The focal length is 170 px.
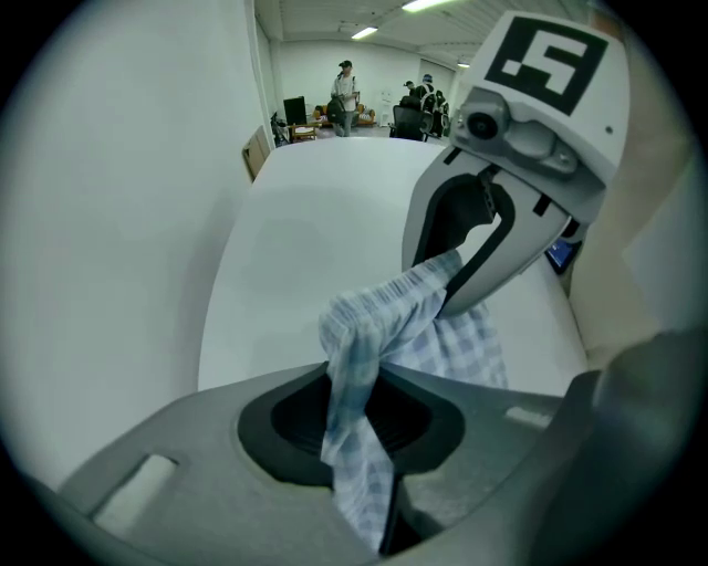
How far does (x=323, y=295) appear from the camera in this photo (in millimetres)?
181

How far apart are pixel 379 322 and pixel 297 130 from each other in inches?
106.13

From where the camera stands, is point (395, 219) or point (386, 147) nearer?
point (395, 219)

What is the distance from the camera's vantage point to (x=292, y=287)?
185mm

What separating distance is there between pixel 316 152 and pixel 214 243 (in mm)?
355

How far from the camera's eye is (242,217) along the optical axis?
0.819ft

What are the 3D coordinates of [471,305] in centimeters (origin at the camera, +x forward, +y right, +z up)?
(8.8, 7.4, -1.5)

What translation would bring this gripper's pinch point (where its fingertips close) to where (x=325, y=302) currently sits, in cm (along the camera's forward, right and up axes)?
(6.7, -3.4, 3.0)

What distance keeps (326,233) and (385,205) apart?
0.371 feet

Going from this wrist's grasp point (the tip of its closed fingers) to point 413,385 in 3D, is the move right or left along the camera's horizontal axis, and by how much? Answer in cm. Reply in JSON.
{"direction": "right", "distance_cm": 2.0}

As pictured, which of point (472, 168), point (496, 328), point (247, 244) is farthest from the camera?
point (247, 244)

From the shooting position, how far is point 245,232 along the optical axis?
23.0cm

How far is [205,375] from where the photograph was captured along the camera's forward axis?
13.4cm

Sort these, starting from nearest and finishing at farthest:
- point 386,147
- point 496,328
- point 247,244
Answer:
point 496,328 < point 247,244 < point 386,147

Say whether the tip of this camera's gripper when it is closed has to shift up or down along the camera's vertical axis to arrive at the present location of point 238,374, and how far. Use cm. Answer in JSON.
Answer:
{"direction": "down", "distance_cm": 4.2}

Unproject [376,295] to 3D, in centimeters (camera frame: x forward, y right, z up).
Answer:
(10.3, 1.7, -0.9)

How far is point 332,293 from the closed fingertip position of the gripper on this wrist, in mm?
87

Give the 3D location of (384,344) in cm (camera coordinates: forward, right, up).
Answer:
(9.8, 2.1, -3.9)

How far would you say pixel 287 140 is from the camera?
7.215 ft

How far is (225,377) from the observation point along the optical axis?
0.135 meters

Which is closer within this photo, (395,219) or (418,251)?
(418,251)

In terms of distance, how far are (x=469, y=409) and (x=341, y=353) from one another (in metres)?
0.062

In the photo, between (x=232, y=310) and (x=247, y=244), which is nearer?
(x=232, y=310)

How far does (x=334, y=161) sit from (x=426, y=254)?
357 mm

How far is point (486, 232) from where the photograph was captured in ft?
0.759

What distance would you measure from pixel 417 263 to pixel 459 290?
0.114 feet

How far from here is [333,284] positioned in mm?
188
